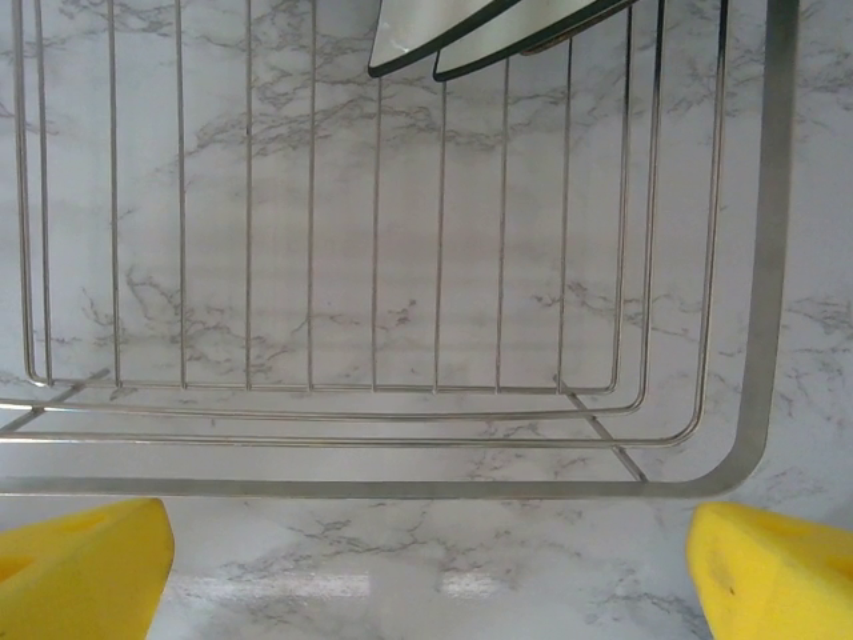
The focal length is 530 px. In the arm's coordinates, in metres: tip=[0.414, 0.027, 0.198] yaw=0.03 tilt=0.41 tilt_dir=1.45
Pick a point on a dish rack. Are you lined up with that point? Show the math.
Dish rack: at (400, 488)
Going straight down, the gripper lands at: (407, 385)
Offset right in the image: about -0.005 m
Offset up in the image: about -0.020 m
Image right, in the arm's axes = (cos(yaw), sin(yaw)) = (cos(0.03), sin(0.03)) = (1.000, 0.030)
Image up, in the arm's axes = (-sin(yaw), cos(yaw)) = (-0.030, 1.000)
Move = offset right * image right + offset up * image up = -0.005 * (1.000, 0.030) + (-0.020) * (-0.030, 1.000) = (-0.004, -0.020) m
Target = tip + move = (0.414, 0.027) + (-0.004, -0.020) = (0.410, 0.007) m
Length of the move = sqrt((-0.004)^2 + (-0.020)^2) = 0.02040 m
Lined up (within 0.02 m)? 0.02040 >= 0.02, so no
